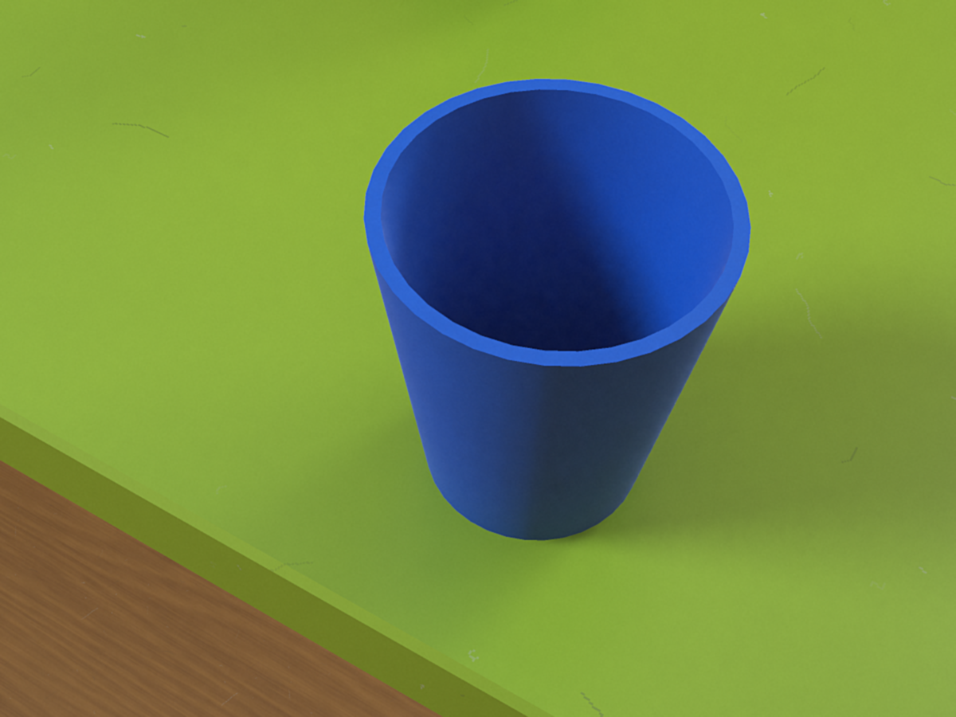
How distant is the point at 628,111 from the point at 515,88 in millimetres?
22

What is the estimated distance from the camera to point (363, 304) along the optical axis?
1.066 ft

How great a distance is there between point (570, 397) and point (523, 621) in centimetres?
6.8

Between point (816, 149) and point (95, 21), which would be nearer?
point (816, 149)

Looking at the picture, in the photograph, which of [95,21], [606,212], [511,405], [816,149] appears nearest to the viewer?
[511,405]

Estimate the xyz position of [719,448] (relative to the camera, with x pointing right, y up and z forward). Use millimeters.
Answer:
(55, -20, 303)

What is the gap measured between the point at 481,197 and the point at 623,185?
1.13 inches

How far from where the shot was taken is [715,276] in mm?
244

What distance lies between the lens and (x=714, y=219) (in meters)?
0.25

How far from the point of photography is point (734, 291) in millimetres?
330

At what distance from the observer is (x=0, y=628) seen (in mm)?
1286

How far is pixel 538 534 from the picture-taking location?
28.5 centimetres

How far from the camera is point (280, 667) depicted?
4.163 feet

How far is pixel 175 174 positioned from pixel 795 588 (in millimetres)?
187

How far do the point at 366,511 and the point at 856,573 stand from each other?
0.11 m

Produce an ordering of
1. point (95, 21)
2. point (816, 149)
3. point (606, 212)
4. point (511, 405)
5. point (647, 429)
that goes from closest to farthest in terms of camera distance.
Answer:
point (511, 405)
point (647, 429)
point (606, 212)
point (816, 149)
point (95, 21)

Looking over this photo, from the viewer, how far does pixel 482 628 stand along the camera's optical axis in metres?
0.28

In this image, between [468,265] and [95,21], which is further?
[95,21]

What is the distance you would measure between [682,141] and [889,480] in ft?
0.32

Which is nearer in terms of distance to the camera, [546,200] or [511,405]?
[511,405]

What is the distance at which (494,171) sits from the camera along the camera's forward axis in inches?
10.61

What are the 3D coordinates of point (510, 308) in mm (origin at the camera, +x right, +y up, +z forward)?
(7, 11, 299)

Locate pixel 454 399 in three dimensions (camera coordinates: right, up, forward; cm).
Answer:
(-0.4, -0.7, 24.2)
